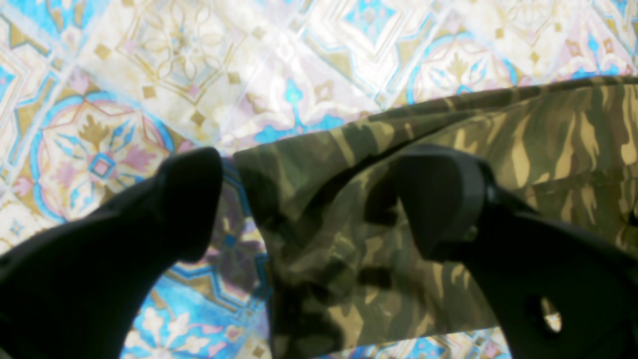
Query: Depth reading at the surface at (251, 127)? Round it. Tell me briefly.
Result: I'd say 0.17 m.
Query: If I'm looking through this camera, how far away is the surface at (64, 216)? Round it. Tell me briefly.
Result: 0.16 m or so.
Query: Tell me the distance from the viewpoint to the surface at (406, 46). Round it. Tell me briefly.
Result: Looks like 0.18 m.
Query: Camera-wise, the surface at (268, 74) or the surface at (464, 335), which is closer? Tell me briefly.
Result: It looks like the surface at (268, 74) is nearer.
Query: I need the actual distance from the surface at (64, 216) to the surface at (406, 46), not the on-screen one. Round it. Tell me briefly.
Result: The distance is about 0.24 m.
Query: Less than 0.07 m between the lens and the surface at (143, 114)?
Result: no
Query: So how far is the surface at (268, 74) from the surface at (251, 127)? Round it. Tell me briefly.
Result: Around 0.04 m.
